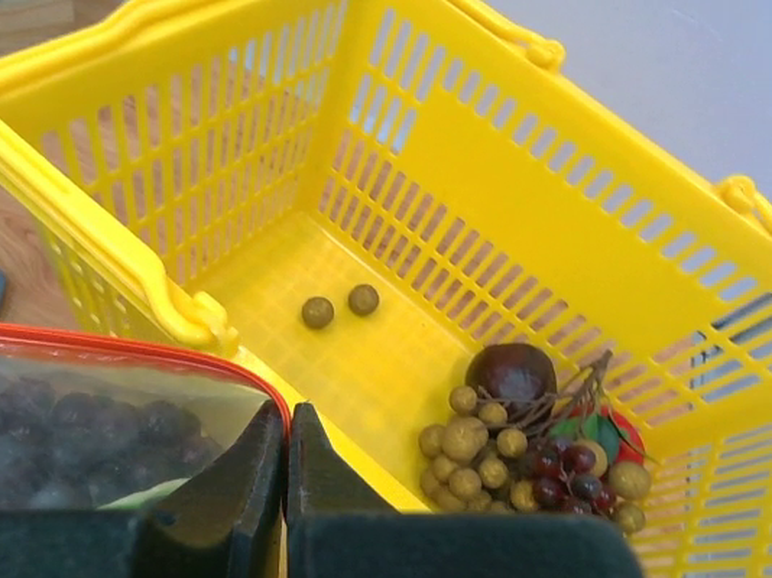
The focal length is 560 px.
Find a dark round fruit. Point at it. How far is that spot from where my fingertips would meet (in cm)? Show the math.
Where the fingertips would meet: pixel (289, 417), depth ≈ 14.9 cm
Dark round fruit: pixel (513, 376), depth ≈ 44.9 cm
Forward = object depth - fingertip depth = 44.9 - 14.9 = 30.0 cm
Right of the fingertips ≈ 16.7 cm
Down from the fingertips ≈ 0.7 cm
Total distance = sqrt(forward^2 + right^2 + down^2) = sqrt(30.0^2 + 16.7^2 + 0.7^2) = 34.3 cm
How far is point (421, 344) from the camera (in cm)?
51.6
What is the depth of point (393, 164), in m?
0.468
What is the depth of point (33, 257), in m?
0.464
